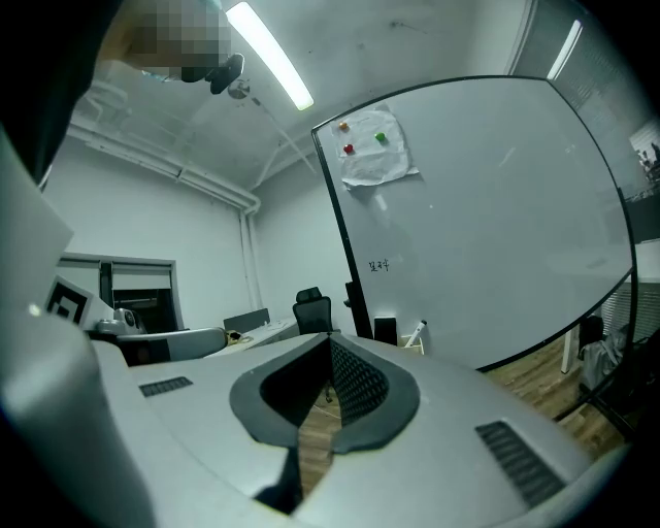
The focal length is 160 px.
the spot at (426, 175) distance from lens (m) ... 0.34
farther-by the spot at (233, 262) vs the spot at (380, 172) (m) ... 1.98
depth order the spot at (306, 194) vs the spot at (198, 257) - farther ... spot at (306, 194)
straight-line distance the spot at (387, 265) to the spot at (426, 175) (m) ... 0.26
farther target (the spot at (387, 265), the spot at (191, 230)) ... spot at (191, 230)
